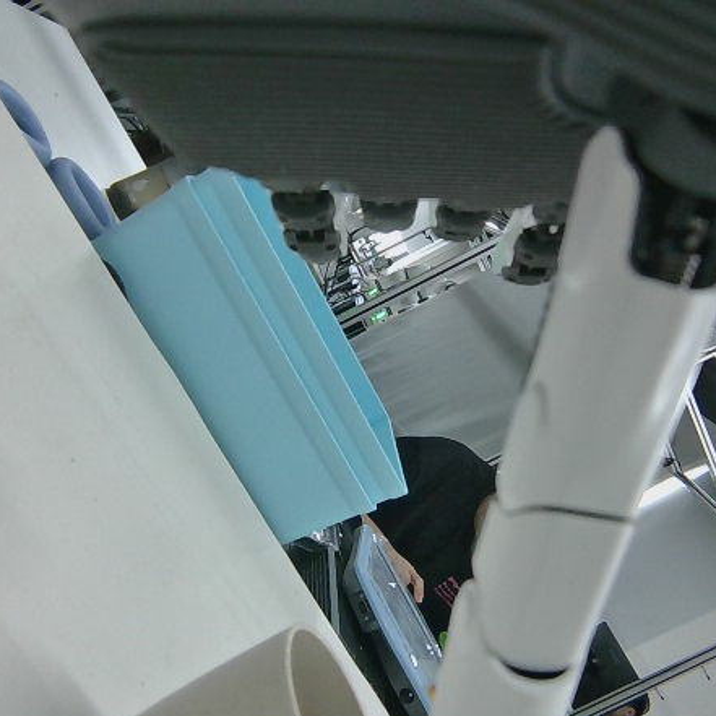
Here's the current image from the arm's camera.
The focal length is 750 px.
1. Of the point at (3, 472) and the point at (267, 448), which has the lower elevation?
The point at (3, 472).
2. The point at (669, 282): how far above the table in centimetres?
~21.7 centimetres.
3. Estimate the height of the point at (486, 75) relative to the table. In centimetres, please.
~21.1 centimetres.
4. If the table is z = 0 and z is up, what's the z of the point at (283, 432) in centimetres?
~5.3 centimetres.
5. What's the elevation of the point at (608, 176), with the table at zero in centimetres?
~21.6 centimetres.
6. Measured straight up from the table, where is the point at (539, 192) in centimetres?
~21.4 centimetres.
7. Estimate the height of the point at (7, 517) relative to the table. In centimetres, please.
~0.0 centimetres.
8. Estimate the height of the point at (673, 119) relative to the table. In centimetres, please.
~22.2 centimetres.
